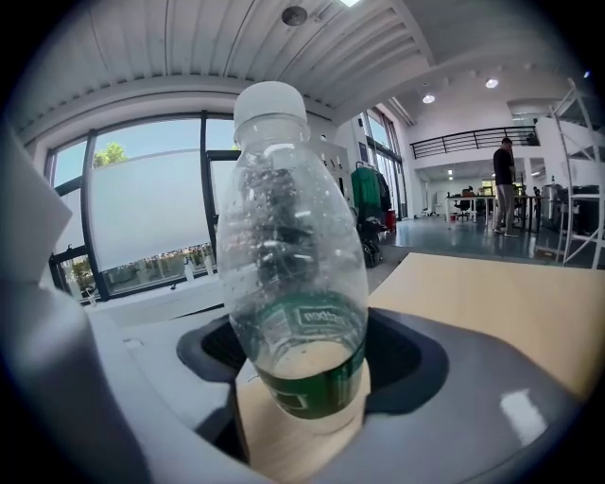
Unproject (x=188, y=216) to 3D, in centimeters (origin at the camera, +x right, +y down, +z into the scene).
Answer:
(-138.6, -26.6, 137.4)

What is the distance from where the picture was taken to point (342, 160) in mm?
1709

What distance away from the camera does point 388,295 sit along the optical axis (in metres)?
0.247

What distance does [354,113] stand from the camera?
184.5 cm

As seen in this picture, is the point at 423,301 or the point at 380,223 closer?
the point at 423,301

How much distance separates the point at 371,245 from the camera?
2012 mm

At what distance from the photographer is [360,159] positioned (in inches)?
101.58

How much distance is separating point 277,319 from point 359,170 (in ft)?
8.741

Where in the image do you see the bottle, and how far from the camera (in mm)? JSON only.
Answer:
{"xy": [297, 283], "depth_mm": 50}

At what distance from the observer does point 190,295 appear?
120.4 cm

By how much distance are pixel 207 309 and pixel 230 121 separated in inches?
93.99

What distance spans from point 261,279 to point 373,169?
2.857 metres

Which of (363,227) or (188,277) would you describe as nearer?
(188,277)

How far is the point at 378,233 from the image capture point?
2479 mm

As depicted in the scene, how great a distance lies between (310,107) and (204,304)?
3047 millimetres

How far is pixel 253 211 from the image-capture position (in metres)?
0.050

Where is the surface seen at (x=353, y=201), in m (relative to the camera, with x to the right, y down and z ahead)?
(0.587, -0.509, 1.847)

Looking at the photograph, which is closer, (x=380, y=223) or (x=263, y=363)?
(x=263, y=363)
